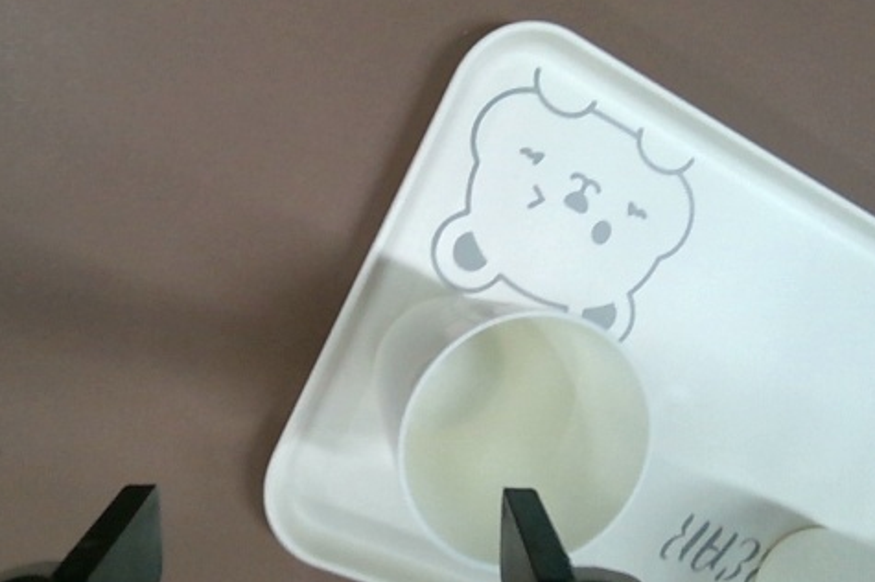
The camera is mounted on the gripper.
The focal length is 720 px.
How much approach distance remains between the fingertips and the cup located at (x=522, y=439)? 9.5 cm
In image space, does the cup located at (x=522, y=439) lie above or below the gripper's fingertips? above
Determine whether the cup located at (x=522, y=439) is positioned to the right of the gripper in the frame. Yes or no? yes
